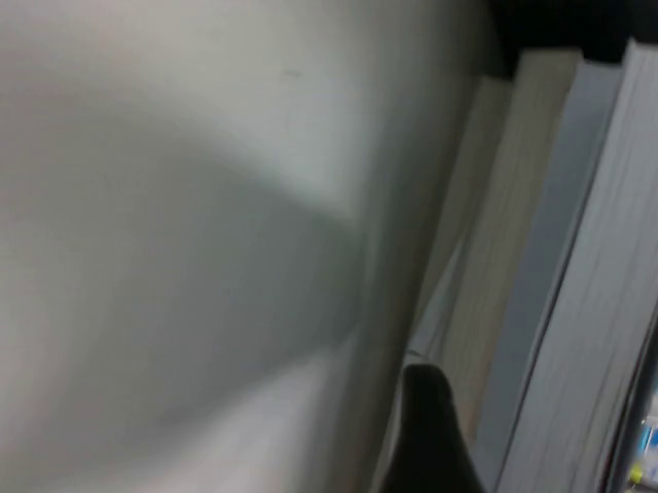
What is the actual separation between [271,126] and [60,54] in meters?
0.043

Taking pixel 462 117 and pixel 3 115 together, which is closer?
pixel 3 115

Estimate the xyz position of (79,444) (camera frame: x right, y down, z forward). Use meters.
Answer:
(-0.032, 0.025, 0.079)

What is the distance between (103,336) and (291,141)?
5.0cm

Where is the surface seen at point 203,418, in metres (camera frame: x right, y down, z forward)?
(-0.021, 0.028, 0.102)

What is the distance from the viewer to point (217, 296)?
9.9 cm

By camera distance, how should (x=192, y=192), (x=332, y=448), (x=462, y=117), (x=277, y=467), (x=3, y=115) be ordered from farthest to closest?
(x=462, y=117)
(x=332, y=448)
(x=277, y=467)
(x=192, y=192)
(x=3, y=115)

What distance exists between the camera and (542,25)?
189mm

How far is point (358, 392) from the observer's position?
0.534ft

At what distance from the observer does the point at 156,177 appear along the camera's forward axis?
8.3cm

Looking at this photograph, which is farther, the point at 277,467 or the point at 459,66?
the point at 459,66

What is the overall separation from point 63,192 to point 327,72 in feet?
0.197

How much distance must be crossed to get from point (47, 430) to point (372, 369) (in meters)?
0.106

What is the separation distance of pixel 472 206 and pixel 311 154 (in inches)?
3.20

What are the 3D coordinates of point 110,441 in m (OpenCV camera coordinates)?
(-0.030, 0.026, 0.084)

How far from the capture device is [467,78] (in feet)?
0.624

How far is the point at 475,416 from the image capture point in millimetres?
158

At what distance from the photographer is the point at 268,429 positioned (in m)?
0.123

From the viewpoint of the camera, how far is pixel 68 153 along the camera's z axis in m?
0.070

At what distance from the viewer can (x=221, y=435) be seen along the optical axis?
10.8 cm

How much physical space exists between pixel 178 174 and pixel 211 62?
16 millimetres

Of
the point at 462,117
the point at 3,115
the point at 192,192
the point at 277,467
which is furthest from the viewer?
the point at 462,117

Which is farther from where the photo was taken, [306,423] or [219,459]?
[306,423]
